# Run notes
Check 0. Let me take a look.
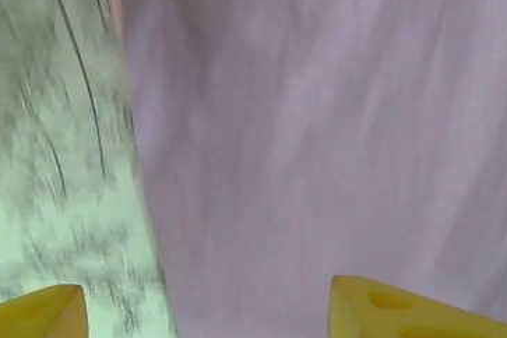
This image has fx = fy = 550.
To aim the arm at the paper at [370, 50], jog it 4.7 cm to the right and 2.0 cm up.
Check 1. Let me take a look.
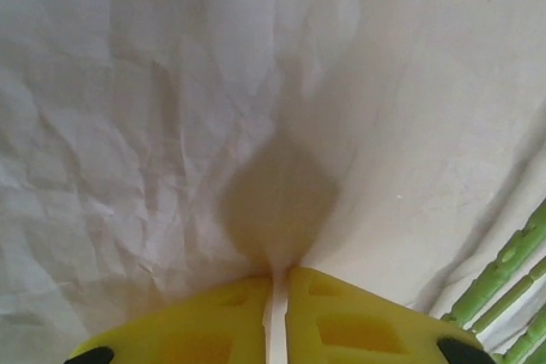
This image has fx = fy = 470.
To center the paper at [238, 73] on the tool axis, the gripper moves 0.5 cm to the left and 5.0 cm up.
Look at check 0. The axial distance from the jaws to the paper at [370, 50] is 7.4 cm.
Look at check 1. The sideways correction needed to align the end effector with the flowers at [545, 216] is 7.5 cm to the right.
